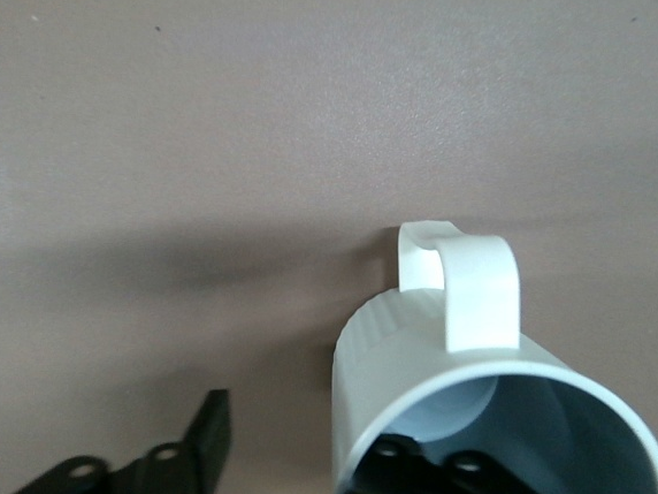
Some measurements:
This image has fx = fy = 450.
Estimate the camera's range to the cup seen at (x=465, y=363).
Maybe 111 mm.

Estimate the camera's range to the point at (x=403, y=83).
Maybe 179 mm.

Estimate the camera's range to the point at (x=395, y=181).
Maybe 185 mm.

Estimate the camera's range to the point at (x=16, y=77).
Maybe 177 mm.

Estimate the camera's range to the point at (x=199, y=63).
Maybe 177 mm.

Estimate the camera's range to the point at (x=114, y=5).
Maybe 173 mm.

